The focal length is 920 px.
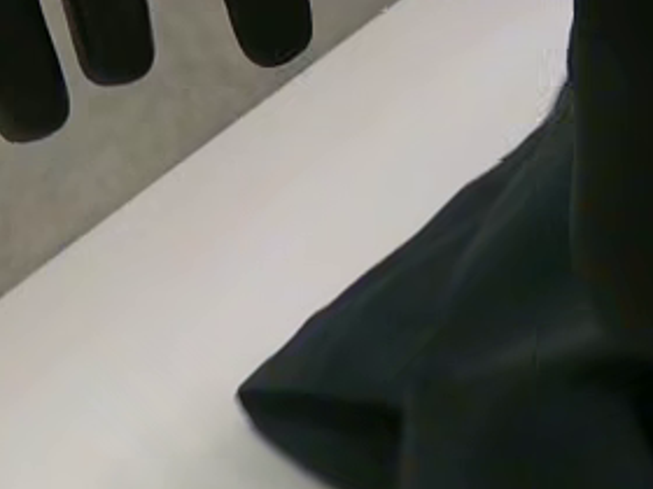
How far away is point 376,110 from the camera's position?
570 millimetres

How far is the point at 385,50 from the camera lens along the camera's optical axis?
2.084 ft

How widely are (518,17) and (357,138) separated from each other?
13.0cm

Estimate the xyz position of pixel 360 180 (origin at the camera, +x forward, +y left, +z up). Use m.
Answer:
(0.506, -0.017, 0.035)

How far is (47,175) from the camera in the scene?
61.5 cm

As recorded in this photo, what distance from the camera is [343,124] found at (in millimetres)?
573

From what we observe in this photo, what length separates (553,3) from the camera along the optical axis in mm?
572

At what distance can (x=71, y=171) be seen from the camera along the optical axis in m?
0.621

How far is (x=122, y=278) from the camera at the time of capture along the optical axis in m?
0.539

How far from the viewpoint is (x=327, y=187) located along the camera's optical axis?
1.692 ft

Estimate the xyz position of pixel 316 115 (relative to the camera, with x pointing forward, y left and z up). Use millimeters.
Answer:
(605, 8, 84)

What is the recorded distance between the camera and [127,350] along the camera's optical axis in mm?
460

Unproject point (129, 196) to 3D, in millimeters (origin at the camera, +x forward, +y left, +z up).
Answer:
(642, 140, 34)
